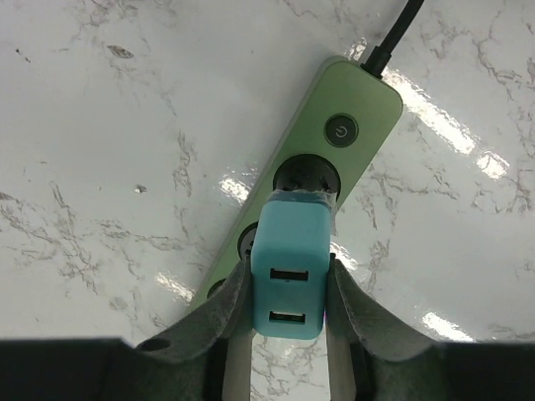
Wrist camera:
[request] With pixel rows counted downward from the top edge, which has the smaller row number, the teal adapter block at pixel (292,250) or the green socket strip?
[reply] The green socket strip
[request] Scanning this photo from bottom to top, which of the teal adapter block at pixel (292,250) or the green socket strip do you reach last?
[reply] The green socket strip
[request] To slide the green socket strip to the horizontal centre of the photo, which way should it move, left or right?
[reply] Left
